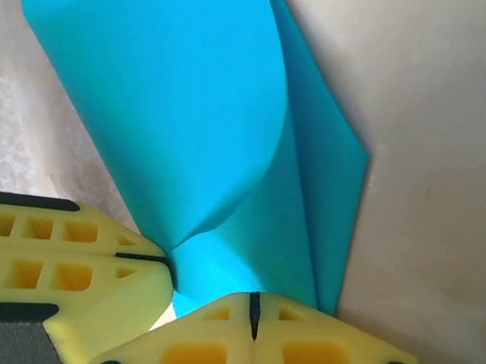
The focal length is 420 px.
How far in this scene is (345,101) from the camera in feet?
0.223

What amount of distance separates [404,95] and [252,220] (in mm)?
44

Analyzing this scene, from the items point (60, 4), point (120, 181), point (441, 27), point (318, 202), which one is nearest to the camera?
point (441, 27)

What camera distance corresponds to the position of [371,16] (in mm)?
60

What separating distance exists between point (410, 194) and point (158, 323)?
0.399ft

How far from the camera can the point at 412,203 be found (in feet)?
0.211

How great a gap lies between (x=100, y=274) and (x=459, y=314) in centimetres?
9.2

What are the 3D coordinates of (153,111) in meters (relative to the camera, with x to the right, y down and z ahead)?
(-0.023, -0.018, 0.108)

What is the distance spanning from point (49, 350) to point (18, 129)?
0.171 metres

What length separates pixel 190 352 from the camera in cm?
7.3

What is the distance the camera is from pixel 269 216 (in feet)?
0.284

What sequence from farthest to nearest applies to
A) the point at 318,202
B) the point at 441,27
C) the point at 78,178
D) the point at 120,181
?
1. the point at 78,178
2. the point at 120,181
3. the point at 318,202
4. the point at 441,27

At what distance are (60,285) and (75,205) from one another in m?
0.032

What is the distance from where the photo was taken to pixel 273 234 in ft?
0.287

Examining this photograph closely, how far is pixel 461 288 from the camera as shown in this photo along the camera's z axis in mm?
63

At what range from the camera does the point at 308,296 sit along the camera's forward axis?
86 millimetres

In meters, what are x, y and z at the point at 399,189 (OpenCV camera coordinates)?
(0.025, 0.001, 0.066)

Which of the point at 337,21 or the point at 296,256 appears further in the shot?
the point at 296,256

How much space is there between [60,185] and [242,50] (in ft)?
0.532

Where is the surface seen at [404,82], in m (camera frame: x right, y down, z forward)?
(0.023, -0.014, 0.059)

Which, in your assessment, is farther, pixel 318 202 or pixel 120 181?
pixel 120 181

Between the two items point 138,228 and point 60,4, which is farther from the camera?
point 138,228

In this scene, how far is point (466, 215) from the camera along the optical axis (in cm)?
5.9
